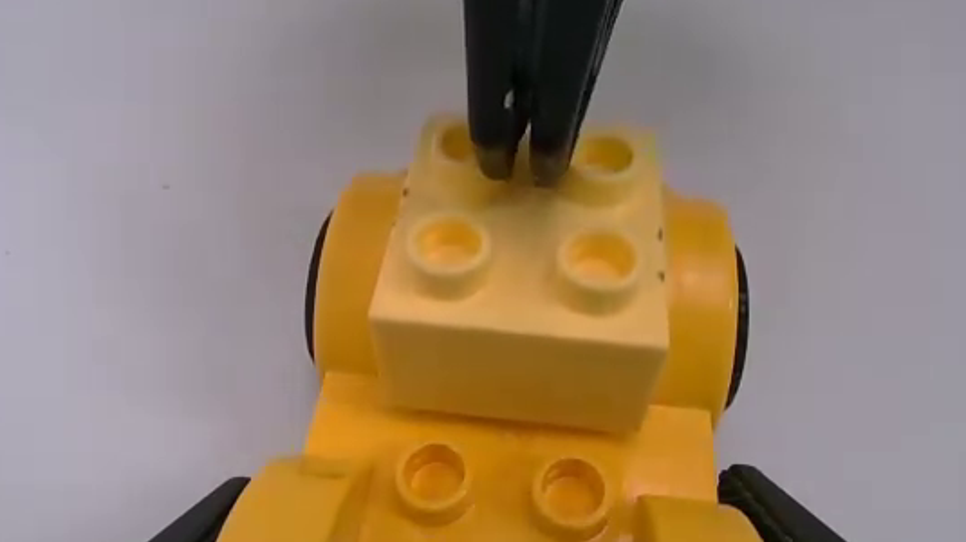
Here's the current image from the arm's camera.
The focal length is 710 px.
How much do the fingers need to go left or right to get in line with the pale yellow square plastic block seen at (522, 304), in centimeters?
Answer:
0.4 right
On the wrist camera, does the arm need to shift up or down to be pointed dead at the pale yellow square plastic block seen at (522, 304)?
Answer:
up
